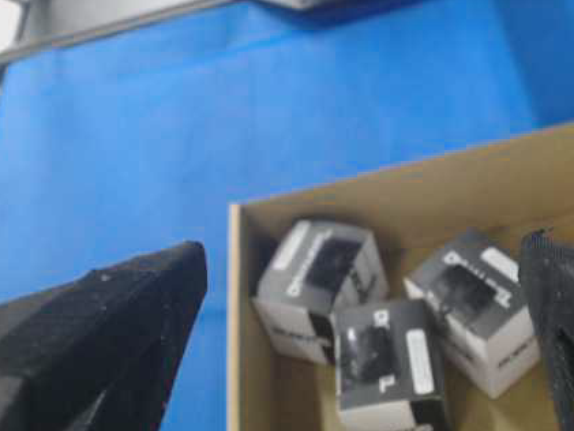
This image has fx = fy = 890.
**How far away does pixel <4, 295> sit from the point where this was shot? Answer in mm.**
590

**Which one is farther, camera-wise: pixel <398, 430> or pixel <142, 0>?**
pixel <142, 0>

**need distance pixel <142, 0> to pixel <308, 224>
Answer in mm.**
391

